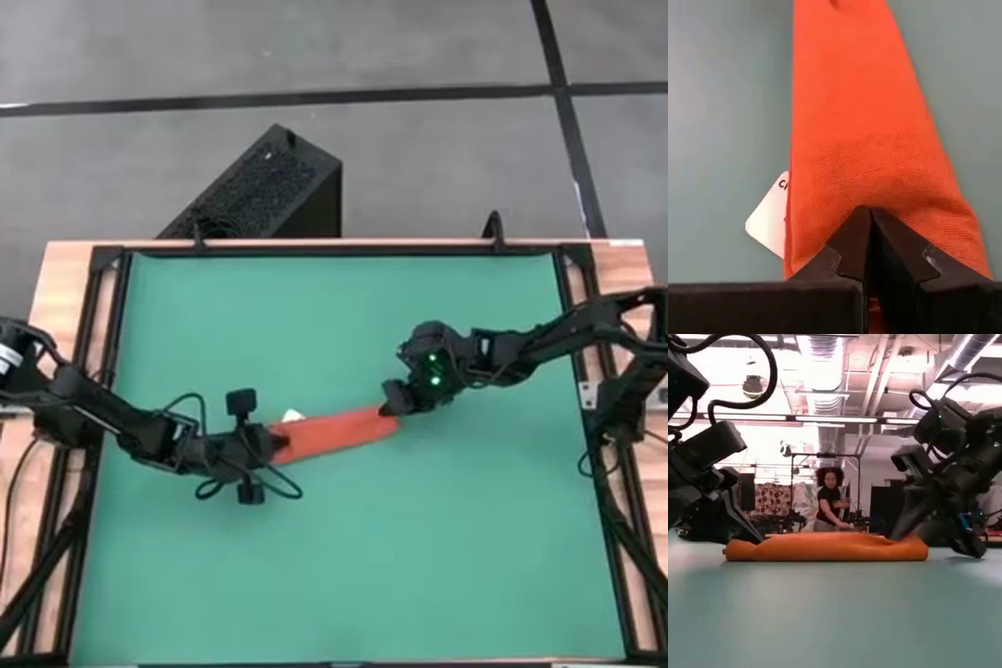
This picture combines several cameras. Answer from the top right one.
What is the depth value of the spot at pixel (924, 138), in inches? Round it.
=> Around 5 in
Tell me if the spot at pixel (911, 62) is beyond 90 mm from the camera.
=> Yes
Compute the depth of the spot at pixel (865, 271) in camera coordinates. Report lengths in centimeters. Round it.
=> Around 7 cm
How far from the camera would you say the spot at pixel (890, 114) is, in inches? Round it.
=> Around 5 in
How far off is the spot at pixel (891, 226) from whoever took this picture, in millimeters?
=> Around 87 mm
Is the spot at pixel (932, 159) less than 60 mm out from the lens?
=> No
